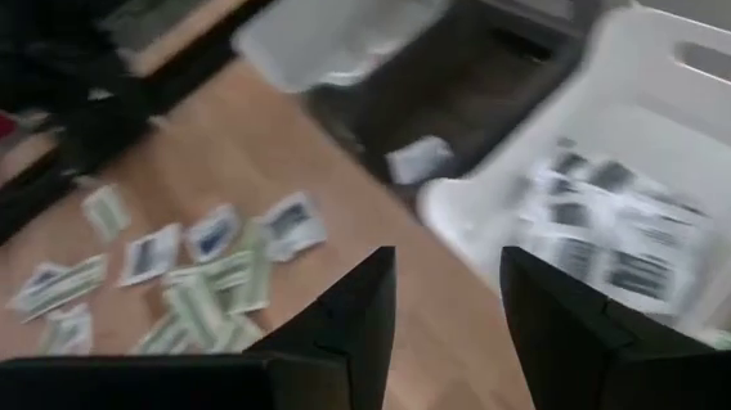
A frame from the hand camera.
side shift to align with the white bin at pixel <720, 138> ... Right: 192 mm
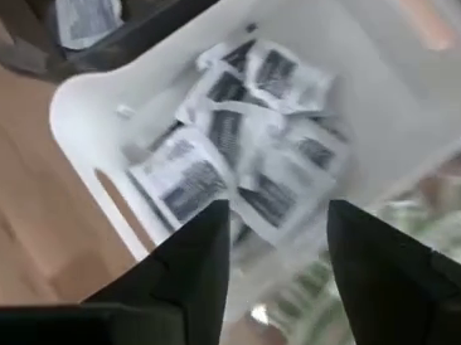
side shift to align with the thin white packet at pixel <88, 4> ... Left: 119 mm
